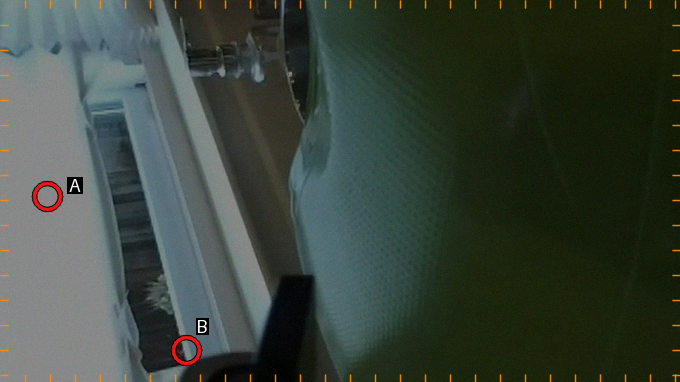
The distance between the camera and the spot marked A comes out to 94.4 centimeters.
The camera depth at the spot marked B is 89.2 centimeters.
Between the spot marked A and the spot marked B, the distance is 24.8 centimeters.
